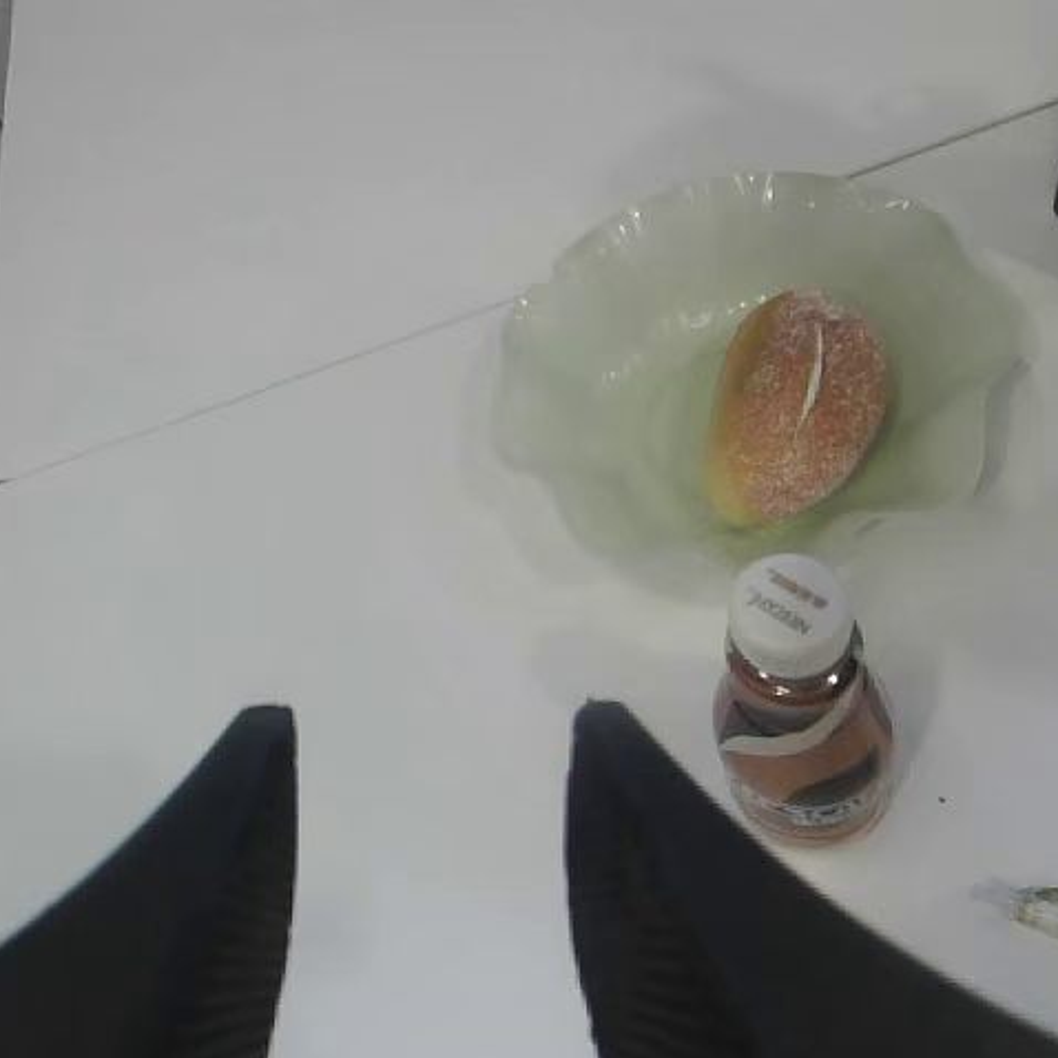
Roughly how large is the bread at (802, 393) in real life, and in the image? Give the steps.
True size ≈ 10.2 cm
Edge pixels: (779, 519), (821, 293)
Size in the image = √((821 - 779)² + (519 - 293)²) = 230 px
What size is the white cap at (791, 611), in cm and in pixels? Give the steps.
True size ≈ 3.4 cm
Edge pixels: (791, 554), (791, 678)
Size in the image = 678 - 554 = 124 px
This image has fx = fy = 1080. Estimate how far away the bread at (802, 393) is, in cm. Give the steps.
Distance = focal length · true size / size in the image = 1080 · 10.2 / 230 = 47.9 cm
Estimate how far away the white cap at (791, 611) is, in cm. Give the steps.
Distance = focal length · true size / size in the image = 1080 · 3.4 / 124 = 29.6 cm
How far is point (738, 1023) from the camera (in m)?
0.065
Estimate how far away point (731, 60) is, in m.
0.651
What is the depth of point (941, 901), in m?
0.393
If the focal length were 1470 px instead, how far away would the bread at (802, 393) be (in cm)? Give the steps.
Distance = focal length · true size / size in the image = 1470 · 10.2 / 230 = 65.2 cm
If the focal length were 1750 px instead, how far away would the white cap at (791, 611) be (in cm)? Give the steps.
Distance = focal length · true size / size in the image = 1750 · 3.4 / 124 = 48.0 cm
